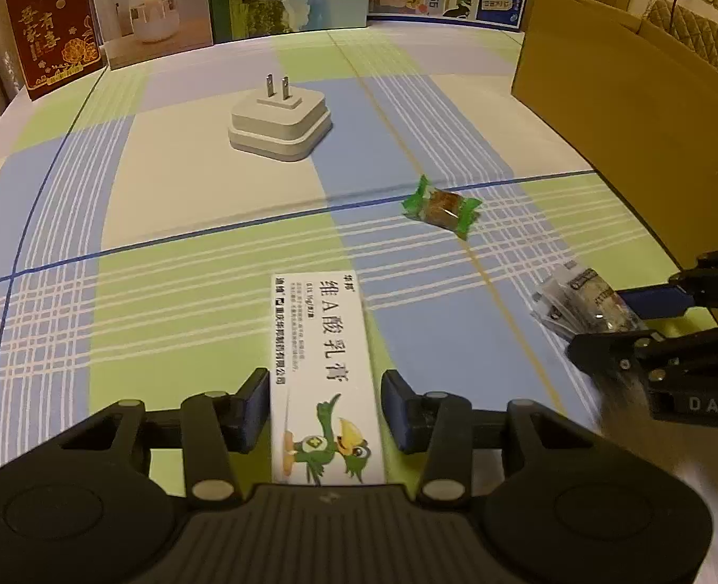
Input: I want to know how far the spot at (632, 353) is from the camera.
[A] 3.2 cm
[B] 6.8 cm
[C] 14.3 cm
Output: [C]
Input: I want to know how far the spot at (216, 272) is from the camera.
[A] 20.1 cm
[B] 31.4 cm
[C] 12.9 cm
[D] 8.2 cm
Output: [A]
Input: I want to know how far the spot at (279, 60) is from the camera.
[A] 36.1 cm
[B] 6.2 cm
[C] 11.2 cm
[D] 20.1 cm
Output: [A]
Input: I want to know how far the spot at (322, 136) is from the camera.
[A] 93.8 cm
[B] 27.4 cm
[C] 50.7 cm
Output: [B]
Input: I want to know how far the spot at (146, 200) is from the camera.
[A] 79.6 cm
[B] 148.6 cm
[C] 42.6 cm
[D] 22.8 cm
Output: [D]
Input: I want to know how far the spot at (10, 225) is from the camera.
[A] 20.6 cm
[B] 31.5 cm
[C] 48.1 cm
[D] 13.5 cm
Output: [A]
